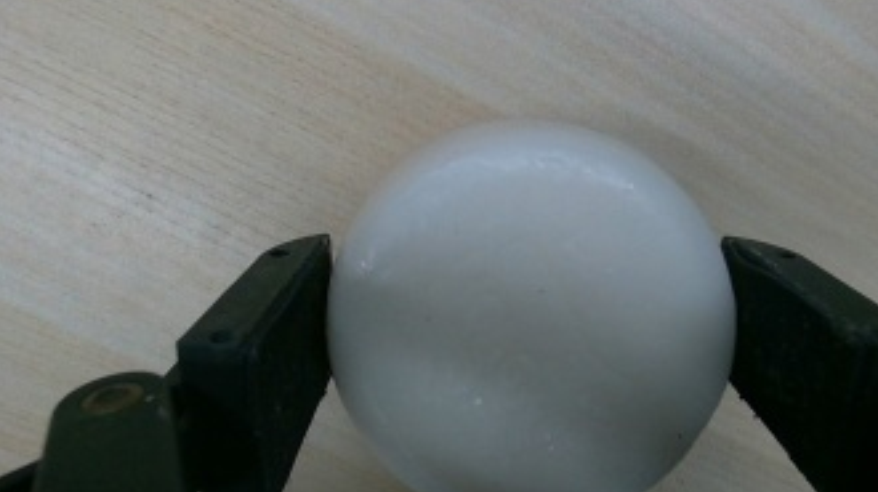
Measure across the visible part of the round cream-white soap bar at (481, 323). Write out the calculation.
Real size ≈ 5.6 cm
Endpoints: (328, 323), (732, 323)
Size in the image = 732 − 328 = 404 px
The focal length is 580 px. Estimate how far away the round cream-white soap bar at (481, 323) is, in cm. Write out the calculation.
Depth = focal length × real size / size in the image = 580 × 5.6 / 404 = 8.0 cm
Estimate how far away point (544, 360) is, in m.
0.076
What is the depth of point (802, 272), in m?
0.080
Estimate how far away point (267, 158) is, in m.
0.115
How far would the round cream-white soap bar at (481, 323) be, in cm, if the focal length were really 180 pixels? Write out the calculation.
Depth = focal length × real size / size in the image = 180 × 5.6 / 404 = 2.5 cm
